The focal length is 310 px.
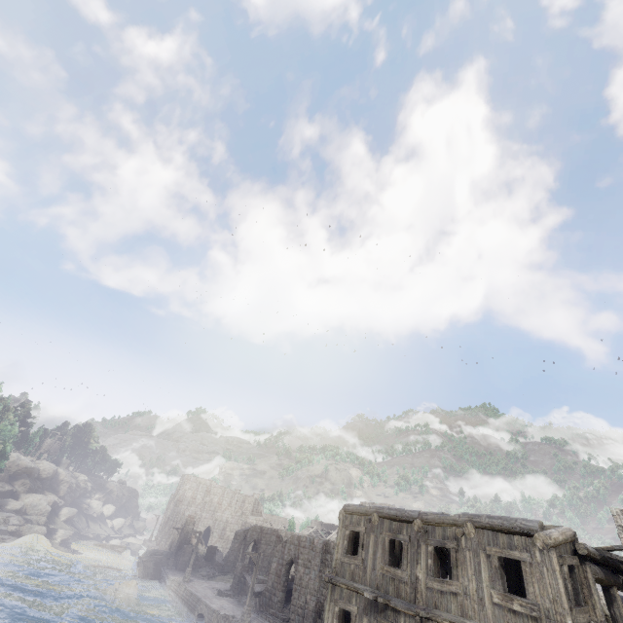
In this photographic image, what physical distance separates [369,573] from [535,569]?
658cm

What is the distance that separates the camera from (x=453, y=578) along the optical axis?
35.2 ft

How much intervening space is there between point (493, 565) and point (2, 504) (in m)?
102

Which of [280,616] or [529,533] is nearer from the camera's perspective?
[529,533]

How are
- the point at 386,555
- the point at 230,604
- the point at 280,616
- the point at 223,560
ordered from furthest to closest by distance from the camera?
the point at 223,560, the point at 230,604, the point at 280,616, the point at 386,555

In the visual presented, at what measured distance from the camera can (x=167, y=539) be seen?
2200 inches

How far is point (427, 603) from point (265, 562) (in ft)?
163

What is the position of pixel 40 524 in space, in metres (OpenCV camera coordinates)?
(-64.02, 50.23, 73.56)

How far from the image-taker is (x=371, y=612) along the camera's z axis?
40.1 feet

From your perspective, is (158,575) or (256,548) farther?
(256,548)

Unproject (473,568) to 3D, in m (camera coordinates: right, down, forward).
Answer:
(5.45, 8.65, 10.47)

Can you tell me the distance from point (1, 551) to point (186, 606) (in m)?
28.0

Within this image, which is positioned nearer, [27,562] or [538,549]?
[538,549]

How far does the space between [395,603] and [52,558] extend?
180 ft

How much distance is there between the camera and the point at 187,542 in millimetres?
49375

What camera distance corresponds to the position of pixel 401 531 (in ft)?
42.7

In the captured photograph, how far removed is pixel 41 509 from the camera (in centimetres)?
7681

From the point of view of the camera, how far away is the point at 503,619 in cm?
931

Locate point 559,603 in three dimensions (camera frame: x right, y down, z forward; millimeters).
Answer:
(6847, 8058, 8609)

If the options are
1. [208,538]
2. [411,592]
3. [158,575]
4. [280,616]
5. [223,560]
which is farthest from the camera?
[208,538]

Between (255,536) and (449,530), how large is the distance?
1960 inches

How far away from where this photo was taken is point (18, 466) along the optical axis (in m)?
76.1

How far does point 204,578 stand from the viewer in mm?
42344
